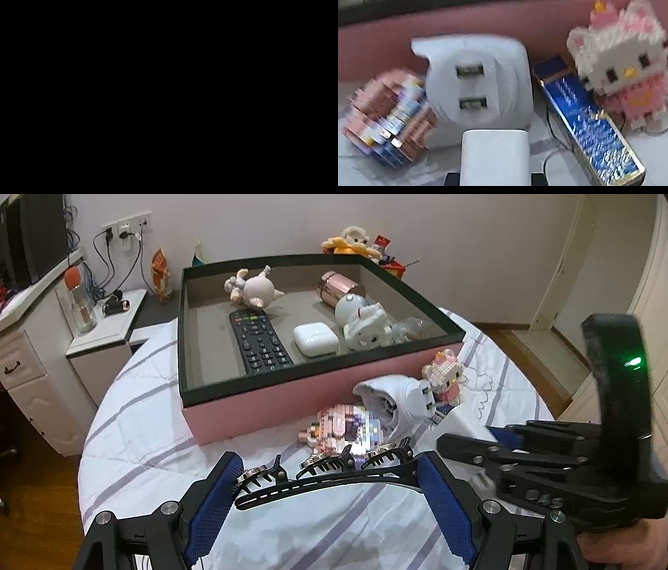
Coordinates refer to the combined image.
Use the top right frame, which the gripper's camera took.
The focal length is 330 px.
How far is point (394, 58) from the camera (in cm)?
18.5
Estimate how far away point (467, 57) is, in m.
0.126
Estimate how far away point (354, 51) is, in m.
0.185
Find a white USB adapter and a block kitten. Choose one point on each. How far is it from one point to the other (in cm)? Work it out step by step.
White USB adapter: pixel (477, 83), depth: about 12.3 cm
Block kitten: pixel (627, 61), depth: about 12.9 cm
Offset in the image plane: about 6.3 cm
Depth offset = 12.9 - 12.3 = 0.6 cm
Total distance = sqrt(offset in the image plane^2 + depth offset^2) = sqrt(6.3^2 + 0.6^2) = 6.3 cm
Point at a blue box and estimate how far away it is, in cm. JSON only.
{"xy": [590, 137], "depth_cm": 13.7}
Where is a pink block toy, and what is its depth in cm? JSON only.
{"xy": [392, 118], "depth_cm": 15.6}
